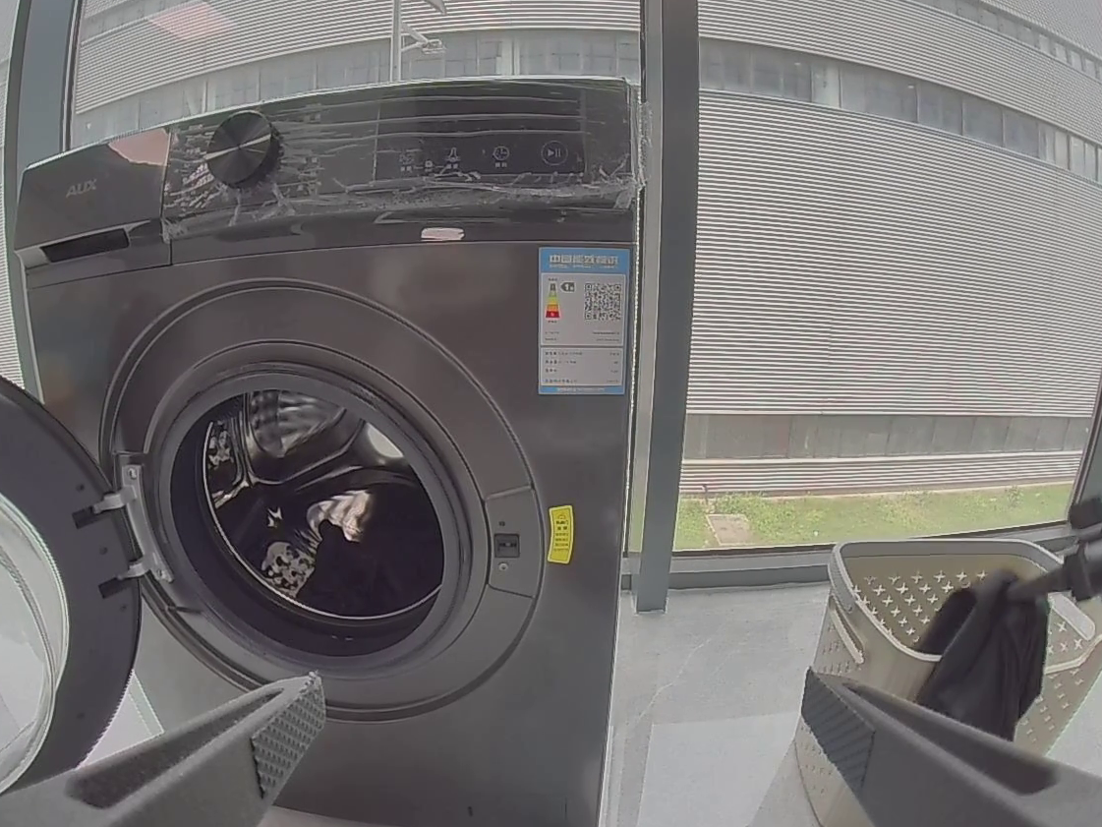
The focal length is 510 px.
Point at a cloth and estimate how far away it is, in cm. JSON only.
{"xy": [988, 639], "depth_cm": 38.9}
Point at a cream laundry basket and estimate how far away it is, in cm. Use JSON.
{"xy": [883, 586], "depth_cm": 64.9}
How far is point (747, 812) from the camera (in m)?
0.590
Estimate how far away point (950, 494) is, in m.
1.160
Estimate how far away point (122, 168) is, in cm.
33.1
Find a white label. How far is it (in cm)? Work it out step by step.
Position in the image: (582, 282)
Edges: (583, 247), (583, 393)
Apparent span = 393 - 247 = 146 px
True span ≈ 11.0 cm
Distance from the camera = focal length * true span / apparent span = 510 * 11.0 / 146 = 38.4 cm
